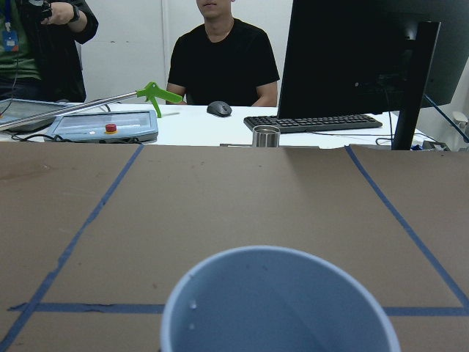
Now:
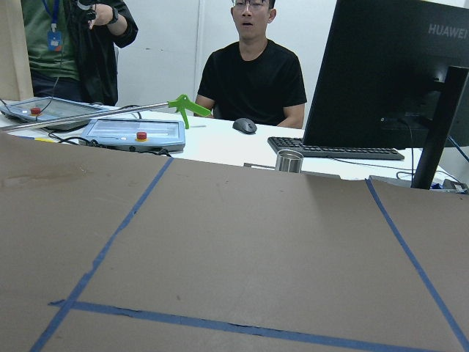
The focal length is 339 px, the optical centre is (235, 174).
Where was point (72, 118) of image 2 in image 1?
[35, 117]
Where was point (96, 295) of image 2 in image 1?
[62, 294]
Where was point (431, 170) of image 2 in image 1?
[409, 131]
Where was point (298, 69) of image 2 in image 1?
[268, 46]
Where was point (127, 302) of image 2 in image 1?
[98, 297]
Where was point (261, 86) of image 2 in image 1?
[232, 67]
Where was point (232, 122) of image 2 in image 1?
[206, 107]
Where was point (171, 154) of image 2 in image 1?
[142, 143]
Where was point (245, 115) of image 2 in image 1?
[219, 98]
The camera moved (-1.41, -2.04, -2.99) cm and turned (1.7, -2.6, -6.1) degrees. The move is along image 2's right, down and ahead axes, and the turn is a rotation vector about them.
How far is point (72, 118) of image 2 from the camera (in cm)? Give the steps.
Same point in image 1: (35, 117)
Lens distortion: small
With the camera's turn undone = (35, 117) rotated by (-1.7, 2.6, 6.1) degrees = (63, 109)
Shift in x = 63 - 72 = -9 px, too small to triangulate
Depth ≈ 102.1 cm
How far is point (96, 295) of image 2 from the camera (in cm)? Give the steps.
Same point in image 1: (62, 294)
Lens distortion: small
With the camera's turn undone = (62, 294) rotated by (-1.7, 2.6, 6.1) degrees = (67, 284)
Shift in x = 67 - 96 = -29 px
Pixels from centre = 67 - 235 = -168 px
Depth = (focal length × move right - pixels from centre × move ahead) / shift = (339 × (-1.41) - (-168) × (-2.99)) / (-29) = (-477.99 - 502.32) / (-29) = -980.31 / (-29) = 33.8 cm
